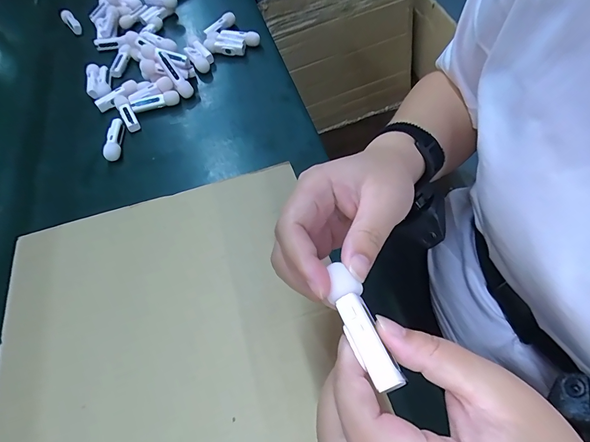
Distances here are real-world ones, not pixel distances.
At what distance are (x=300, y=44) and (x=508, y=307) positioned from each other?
1.830ft

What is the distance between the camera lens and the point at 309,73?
0.695 metres

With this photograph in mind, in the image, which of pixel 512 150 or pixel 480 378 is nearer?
pixel 480 378

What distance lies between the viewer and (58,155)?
43.7 centimetres

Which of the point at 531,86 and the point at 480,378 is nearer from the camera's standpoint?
the point at 480,378

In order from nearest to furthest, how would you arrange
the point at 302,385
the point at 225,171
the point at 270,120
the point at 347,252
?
1. the point at 347,252
2. the point at 302,385
3. the point at 225,171
4. the point at 270,120

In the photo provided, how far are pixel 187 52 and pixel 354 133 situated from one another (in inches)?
11.27

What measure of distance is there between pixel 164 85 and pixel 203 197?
0.204 m

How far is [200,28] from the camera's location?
570 millimetres

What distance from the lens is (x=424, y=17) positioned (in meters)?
0.706

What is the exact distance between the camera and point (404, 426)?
137 mm

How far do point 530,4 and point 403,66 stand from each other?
0.578m

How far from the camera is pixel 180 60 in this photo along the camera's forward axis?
0.467m

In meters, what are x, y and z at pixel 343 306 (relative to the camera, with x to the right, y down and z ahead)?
(0.024, 0.043, 0.174)

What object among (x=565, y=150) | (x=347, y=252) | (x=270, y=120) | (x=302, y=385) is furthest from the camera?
(x=270, y=120)

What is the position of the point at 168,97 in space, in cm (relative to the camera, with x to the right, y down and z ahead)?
(-17.6, -17.0, 46.6)

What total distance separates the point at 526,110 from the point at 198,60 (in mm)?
431

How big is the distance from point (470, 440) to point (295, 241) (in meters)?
0.112

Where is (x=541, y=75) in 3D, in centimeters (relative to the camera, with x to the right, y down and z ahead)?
(15.2, -9.0, 22.2)

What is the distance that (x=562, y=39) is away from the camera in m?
0.209

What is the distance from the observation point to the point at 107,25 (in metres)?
0.545

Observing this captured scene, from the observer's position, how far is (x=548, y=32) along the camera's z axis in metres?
0.217

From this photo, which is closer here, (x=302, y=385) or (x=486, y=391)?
(x=486, y=391)
